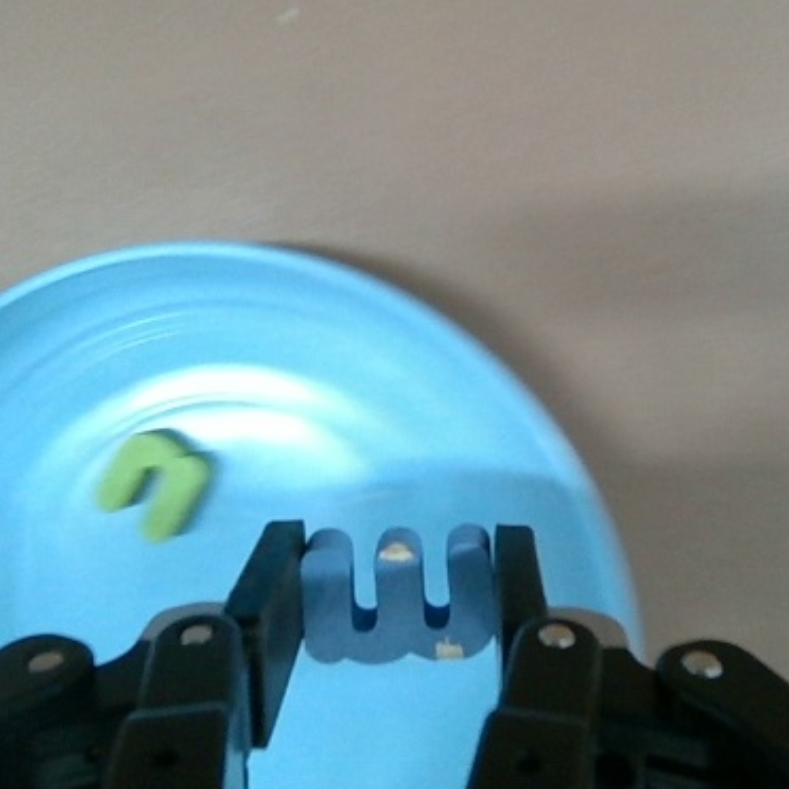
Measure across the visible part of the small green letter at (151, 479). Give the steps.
Actual size ≈ 2.5 cm
Opposite edges: (116, 456), (196, 508)
Size in pixels = √((196 - 116)² + (508 - 456)²) = 95 px
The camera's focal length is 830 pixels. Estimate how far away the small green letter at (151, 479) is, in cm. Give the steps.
Distance from the camera = focal length · actual size / size in pixels = 830 · 2.5 / 95 = 21.8 cm
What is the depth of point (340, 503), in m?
0.208
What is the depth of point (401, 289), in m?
0.213
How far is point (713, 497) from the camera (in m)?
0.207
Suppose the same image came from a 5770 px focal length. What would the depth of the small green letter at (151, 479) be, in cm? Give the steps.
Distance from the camera = focal length · actual size / size in pixels = 5770 · 2.5 / 95 = 151.8 cm
